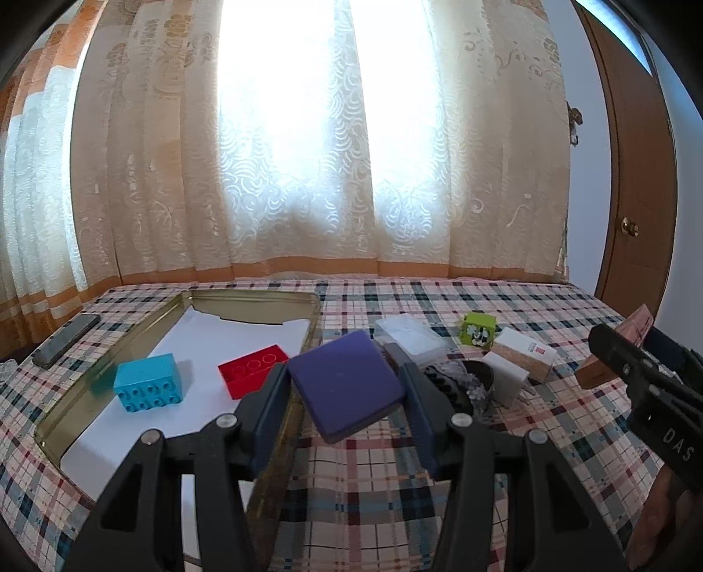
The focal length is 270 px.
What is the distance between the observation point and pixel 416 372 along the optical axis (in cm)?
10.8

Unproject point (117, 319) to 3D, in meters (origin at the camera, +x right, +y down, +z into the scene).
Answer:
(-0.389, 0.032, 0.341)

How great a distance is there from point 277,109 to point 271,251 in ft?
0.88

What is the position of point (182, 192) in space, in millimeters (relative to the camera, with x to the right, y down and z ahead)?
(-306, -205, 412)

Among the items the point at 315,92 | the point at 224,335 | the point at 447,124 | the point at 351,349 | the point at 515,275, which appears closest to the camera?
the point at 351,349

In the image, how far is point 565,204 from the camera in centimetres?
43.0

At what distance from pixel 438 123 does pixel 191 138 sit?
43.4 cm

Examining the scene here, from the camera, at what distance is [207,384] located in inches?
8.95

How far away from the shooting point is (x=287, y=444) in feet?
0.52

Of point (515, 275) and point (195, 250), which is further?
point (515, 275)

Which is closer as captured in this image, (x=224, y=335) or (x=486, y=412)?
(x=486, y=412)

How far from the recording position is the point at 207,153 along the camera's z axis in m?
0.37

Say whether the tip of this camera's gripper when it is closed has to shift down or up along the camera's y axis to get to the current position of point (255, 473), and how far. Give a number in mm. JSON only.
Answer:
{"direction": "down", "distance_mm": 17}

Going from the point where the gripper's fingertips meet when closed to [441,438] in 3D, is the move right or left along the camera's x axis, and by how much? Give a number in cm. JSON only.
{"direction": "right", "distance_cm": 3.0}

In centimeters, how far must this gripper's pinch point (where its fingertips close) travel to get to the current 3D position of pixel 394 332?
16.7

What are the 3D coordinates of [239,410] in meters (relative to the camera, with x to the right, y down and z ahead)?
(-0.036, 0.038, 0.084)

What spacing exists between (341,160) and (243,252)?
0.24 meters

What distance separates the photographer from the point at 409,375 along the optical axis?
0.348 ft

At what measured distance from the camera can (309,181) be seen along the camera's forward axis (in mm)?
442

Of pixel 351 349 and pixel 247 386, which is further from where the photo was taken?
pixel 247 386

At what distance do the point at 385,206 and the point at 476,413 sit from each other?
379 mm

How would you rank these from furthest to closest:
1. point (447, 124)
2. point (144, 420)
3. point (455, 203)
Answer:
point (455, 203) → point (447, 124) → point (144, 420)

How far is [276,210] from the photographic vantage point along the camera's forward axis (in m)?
0.47

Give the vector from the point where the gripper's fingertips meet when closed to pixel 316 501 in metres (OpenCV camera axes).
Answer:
(-0.017, 0.092, 0.005)

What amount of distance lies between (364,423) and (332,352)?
0.111 feet

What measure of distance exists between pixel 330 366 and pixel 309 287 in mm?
363

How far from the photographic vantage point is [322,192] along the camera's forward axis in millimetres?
441
